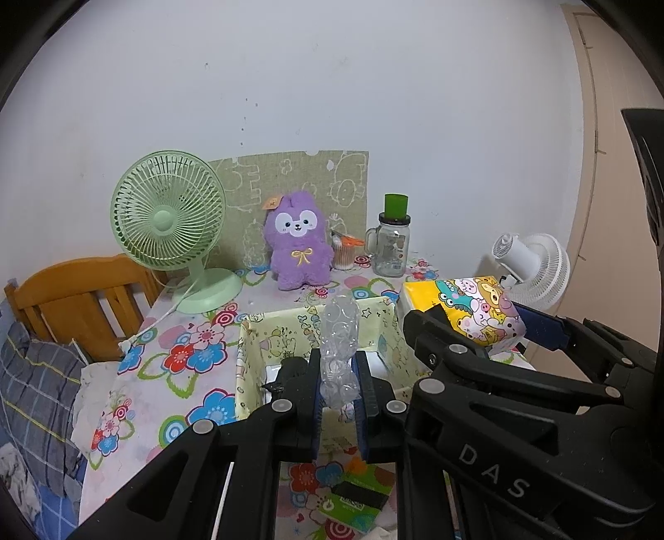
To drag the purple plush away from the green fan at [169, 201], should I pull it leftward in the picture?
No.
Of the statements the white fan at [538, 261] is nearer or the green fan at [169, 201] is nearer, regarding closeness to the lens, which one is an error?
The white fan is nearer.
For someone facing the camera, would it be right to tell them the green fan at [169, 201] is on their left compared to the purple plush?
No.
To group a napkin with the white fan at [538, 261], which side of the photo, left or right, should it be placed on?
Right.
